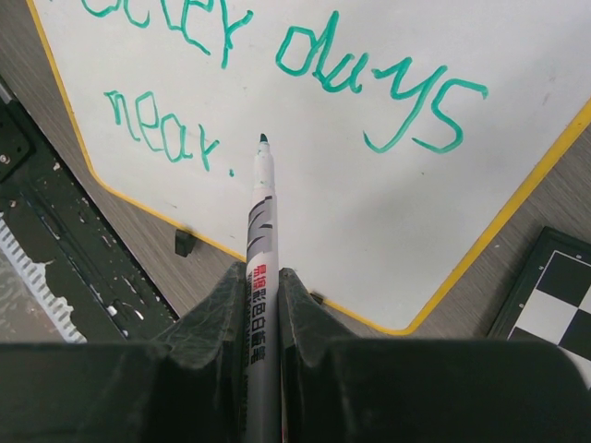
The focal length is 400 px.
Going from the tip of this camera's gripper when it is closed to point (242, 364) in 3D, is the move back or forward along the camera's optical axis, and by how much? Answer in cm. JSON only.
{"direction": "back", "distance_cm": 4.8}

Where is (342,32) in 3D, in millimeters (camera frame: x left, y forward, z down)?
(-22, 193, -90)

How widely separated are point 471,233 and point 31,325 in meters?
0.480

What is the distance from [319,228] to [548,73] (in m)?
0.169

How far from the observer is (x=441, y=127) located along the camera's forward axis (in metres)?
0.203

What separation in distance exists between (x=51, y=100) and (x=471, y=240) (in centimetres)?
46.4

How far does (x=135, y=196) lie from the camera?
0.397 metres

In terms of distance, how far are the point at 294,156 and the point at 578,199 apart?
0.266 metres

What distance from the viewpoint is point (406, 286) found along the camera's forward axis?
0.297m

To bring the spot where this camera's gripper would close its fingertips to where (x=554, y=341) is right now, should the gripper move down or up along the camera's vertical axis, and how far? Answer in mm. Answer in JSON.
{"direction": "down", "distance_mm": 80}

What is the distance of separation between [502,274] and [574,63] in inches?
9.76

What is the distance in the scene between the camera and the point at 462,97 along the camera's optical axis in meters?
0.189

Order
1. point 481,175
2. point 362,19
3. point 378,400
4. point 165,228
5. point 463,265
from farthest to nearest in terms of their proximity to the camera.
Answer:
1. point 165,228
2. point 463,265
3. point 481,175
4. point 362,19
5. point 378,400

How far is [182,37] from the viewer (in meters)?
0.238

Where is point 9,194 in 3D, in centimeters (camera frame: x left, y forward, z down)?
(34.1, 45.4, -3.3)

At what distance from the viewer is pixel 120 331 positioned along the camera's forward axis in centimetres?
43.1

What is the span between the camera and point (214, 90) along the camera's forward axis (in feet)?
0.838

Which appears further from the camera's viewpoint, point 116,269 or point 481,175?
point 116,269

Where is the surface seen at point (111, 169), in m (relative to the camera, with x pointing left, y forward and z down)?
(0.181, 0.383, -0.051)

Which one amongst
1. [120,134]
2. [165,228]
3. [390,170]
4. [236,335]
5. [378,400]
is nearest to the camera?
[378,400]

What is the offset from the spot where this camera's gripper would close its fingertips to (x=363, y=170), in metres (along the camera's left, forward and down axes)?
(-0.053, 0.095, -0.051)

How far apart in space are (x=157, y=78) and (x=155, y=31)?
0.034m

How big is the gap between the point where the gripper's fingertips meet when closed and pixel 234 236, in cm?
21.8

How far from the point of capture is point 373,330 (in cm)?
38.5

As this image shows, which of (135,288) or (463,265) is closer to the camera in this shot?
(463,265)

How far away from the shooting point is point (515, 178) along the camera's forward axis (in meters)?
0.203

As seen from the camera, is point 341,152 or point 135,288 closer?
point 341,152
